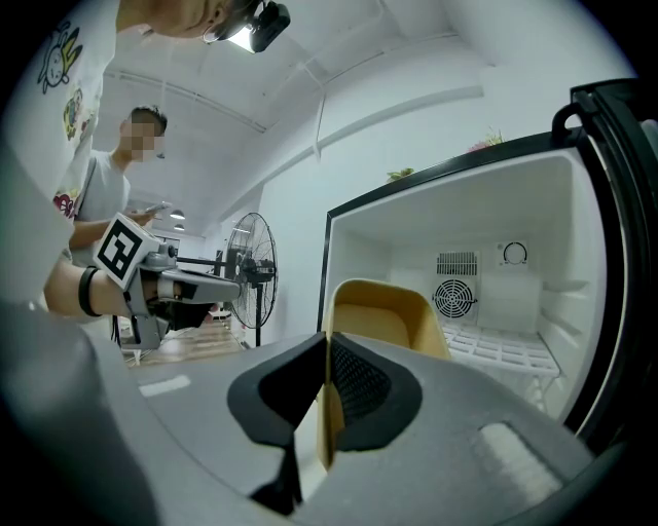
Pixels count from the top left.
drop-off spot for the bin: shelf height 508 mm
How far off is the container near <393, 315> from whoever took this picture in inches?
5.9 inches.
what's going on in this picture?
a gripper is holding a yellow container in front of an open fridge or freezer, with people and a fan in the white room behind.
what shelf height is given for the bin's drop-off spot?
508 mm
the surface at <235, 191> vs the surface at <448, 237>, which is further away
The surface at <235, 191>.
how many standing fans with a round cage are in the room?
there is one standing fan.
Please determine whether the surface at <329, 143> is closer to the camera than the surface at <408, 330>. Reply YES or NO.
NO.
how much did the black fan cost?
can't tell from the photo
